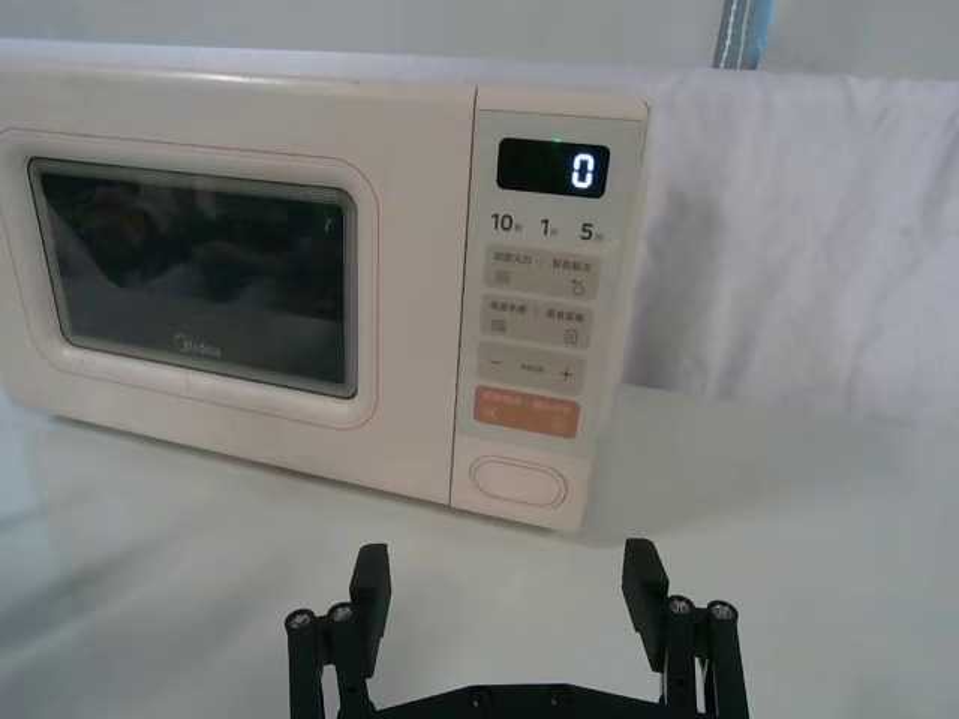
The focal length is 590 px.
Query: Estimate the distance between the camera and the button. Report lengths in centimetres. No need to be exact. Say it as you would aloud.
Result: thirty-five centimetres
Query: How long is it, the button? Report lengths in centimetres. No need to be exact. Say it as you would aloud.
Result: six centimetres
